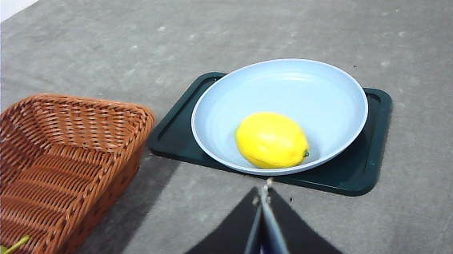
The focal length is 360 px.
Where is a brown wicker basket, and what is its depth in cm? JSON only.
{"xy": [56, 152], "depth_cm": 43.0}
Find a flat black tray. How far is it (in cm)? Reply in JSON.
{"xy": [364, 156], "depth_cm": 37.0}
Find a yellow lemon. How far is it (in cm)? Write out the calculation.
Pixel: (272, 140)
Edge pixels: (235, 140), (306, 140)
Apparent size = 306 - 235 = 71 px
Physical size ~ 7.0 cm
Depth = focal length * physical size / apparent size = 360 * 7.0 / 71 = 35.5 cm
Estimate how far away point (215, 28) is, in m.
0.64
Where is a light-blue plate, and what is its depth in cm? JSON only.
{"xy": [312, 92], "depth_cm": 44.5}
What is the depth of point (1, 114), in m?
0.40
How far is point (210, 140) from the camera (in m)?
0.40
